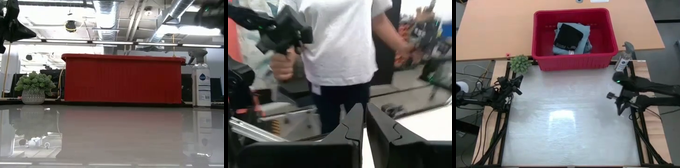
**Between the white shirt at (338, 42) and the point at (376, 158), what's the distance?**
21.0 inches

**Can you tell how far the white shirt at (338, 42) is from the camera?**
22.5 inches

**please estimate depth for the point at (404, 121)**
21.1 inches

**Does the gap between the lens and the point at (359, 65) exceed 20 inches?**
yes

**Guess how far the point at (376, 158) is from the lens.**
2.9 inches

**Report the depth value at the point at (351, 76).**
24.9 inches

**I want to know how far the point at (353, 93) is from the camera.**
27.3 inches

